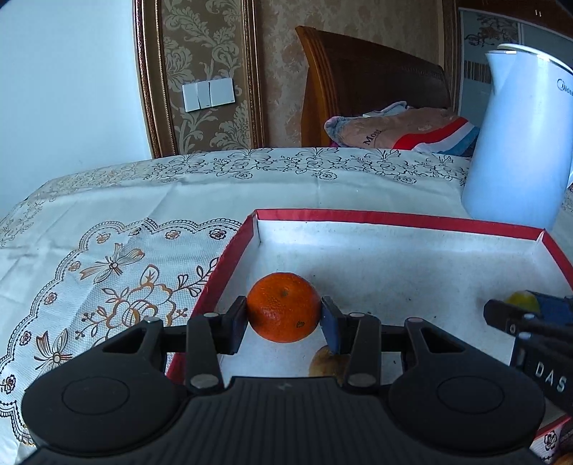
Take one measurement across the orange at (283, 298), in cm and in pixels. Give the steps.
True size ≈ 3.9 cm
Endpoints: (283, 272), (283, 342)
Size in pixels = 342 - 272 = 70 px
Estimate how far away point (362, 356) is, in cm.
7.2
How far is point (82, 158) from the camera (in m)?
0.640
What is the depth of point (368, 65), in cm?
108.4
